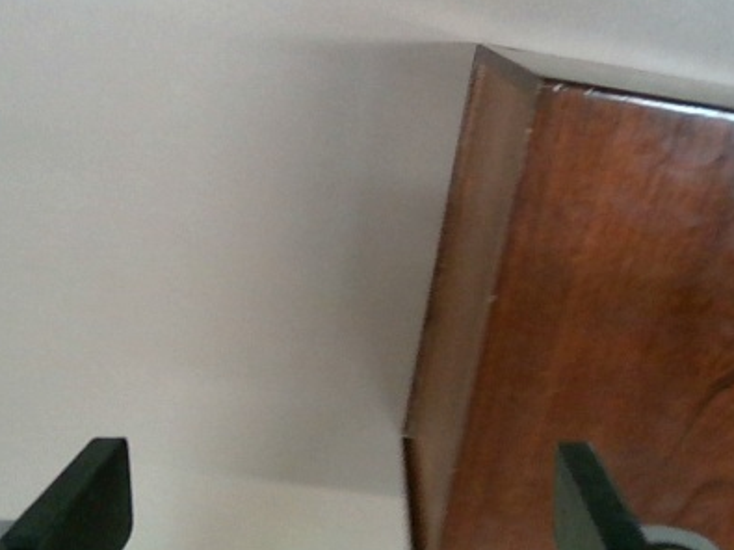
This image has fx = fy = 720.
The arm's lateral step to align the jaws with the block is 18.4 centimetres to the right.
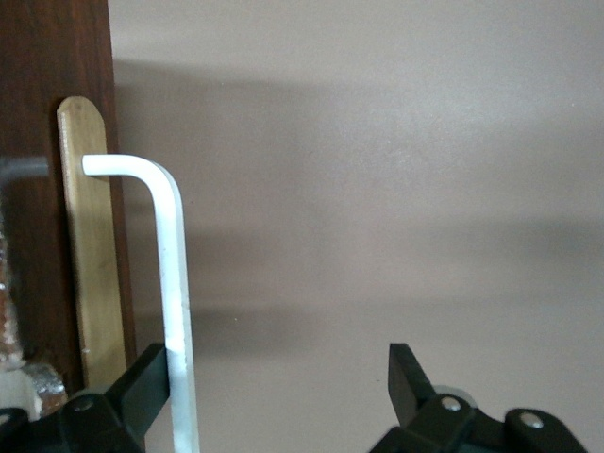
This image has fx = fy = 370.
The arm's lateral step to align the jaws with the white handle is 4.3 centimetres to the left.
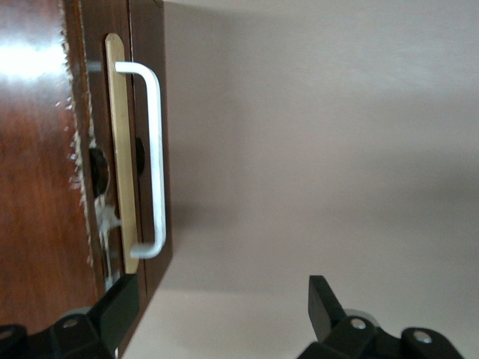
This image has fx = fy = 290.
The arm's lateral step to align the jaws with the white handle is 7.6 centimetres to the left.
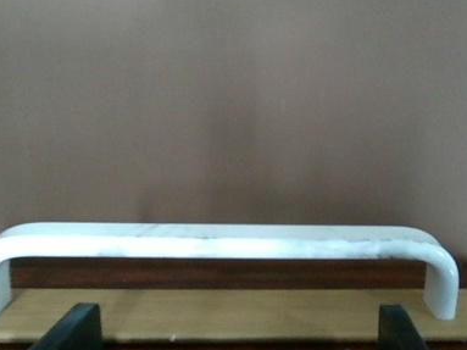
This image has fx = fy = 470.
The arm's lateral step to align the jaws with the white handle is 8.1 centimetres to the left.
